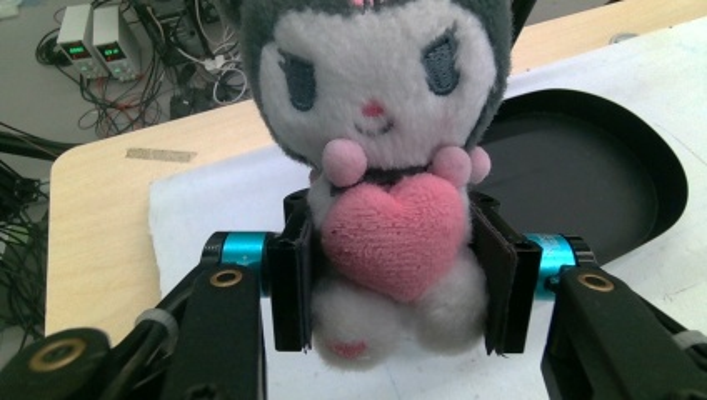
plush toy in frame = Yes.
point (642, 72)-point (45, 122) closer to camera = point (642, 72)
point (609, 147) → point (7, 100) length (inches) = 71.1
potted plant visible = No.
